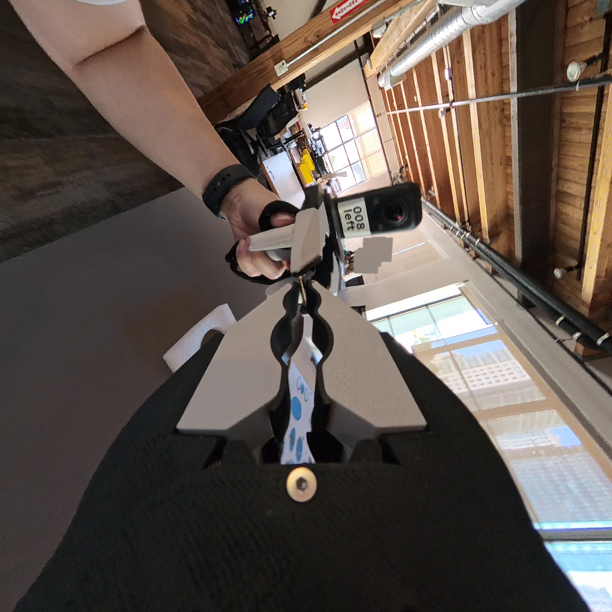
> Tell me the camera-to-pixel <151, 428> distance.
About 0.2 feet.
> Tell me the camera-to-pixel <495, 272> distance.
About 15.0 feet.
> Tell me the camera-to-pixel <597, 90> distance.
About 7.0 feet.
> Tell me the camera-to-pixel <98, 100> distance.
About 0.8 feet.
